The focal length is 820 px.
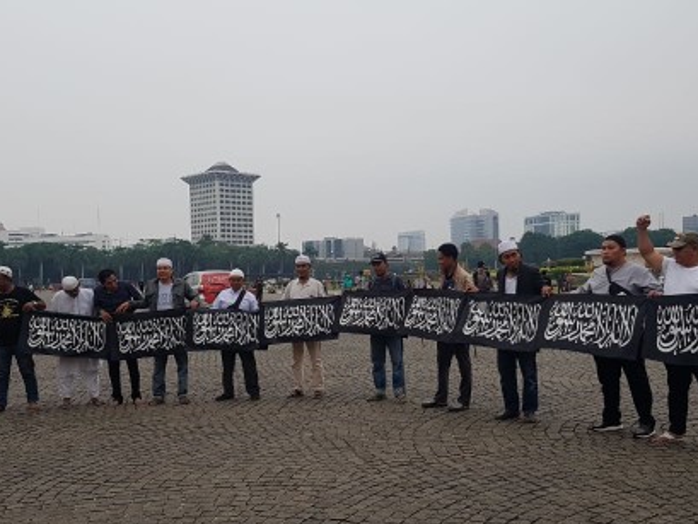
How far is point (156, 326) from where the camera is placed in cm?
1122

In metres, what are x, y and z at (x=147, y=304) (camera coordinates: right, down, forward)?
(-2.77, 0.59, 11.53)

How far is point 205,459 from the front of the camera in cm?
745

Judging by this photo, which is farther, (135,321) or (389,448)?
(135,321)

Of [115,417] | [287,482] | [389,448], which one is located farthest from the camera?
[115,417]

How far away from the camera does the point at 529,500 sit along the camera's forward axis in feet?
19.0

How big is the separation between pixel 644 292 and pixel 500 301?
1814mm

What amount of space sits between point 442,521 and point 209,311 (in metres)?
6.64

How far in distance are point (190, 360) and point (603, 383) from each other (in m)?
9.68

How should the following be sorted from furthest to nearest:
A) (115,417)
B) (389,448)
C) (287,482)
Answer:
(115,417), (389,448), (287,482)

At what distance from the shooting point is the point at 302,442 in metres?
8.00

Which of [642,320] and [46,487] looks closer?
[46,487]

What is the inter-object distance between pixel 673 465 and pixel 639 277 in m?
2.34

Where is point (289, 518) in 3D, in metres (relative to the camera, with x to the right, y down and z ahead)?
(-0.40, 1.73, 5.57)

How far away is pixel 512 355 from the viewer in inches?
363

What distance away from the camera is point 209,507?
590cm

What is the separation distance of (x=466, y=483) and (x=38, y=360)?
45.4 feet

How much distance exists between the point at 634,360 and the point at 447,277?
309 cm

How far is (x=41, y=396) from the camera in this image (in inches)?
482

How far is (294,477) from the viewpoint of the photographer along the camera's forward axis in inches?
262

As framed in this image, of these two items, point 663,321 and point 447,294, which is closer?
point 663,321

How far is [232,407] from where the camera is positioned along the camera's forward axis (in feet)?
34.2

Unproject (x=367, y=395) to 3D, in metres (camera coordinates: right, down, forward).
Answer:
(0.26, 1.81, 11.11)
